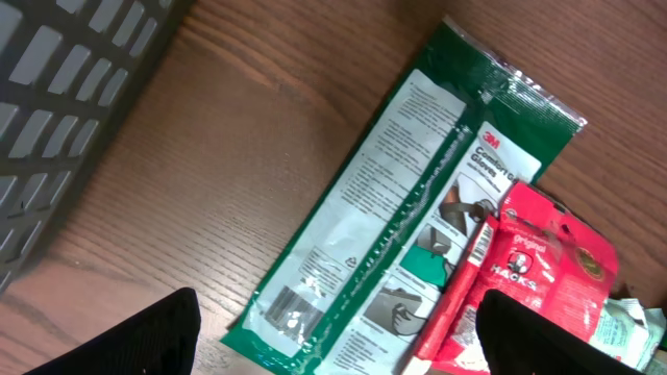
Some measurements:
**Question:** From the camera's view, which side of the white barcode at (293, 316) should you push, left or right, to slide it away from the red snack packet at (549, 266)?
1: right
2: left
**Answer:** 1

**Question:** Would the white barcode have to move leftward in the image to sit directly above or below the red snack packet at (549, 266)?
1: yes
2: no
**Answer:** 2

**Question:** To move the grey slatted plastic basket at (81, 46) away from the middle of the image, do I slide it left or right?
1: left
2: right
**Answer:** 1

